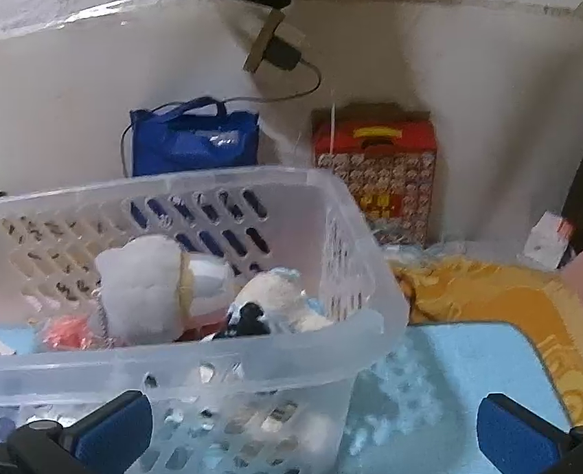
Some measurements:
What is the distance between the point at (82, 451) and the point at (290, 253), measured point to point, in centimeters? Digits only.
26.6
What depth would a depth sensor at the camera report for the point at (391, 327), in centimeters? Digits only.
19.4
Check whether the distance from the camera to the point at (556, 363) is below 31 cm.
No.
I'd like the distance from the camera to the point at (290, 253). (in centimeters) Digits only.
35.0
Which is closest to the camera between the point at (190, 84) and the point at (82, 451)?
point at (82, 451)
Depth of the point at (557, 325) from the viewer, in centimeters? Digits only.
69.4
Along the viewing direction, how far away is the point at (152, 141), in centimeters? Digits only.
95.2
